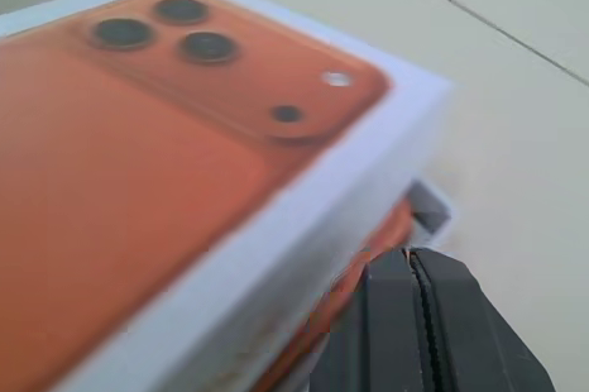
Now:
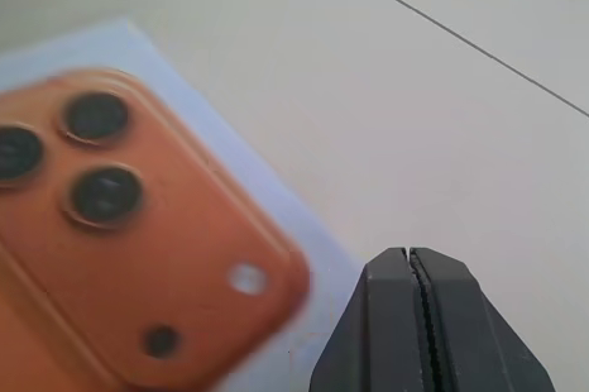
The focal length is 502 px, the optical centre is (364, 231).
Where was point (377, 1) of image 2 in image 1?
[492, 38]
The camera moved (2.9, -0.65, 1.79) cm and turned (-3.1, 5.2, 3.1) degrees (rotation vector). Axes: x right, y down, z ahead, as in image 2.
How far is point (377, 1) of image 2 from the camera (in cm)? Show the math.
Same point in image 1: (492, 38)
Lens distortion: small
Corrected for the turn = (492, 38) rotated by (3.1, -5.2, -3.1) degrees = (435, 4)
Disparity in x = 435 - 377 = 58 px
Pixels from centre = 435 - 364 = 71 px
Depth = (focal length * move right - pixels from centre * move ahead) / disparity = (502 * 2.9 - 71 * 1.79) / 58 = (1455.8 - 127.09) / 58 = 1328.71 / 58 = 22.9 cm
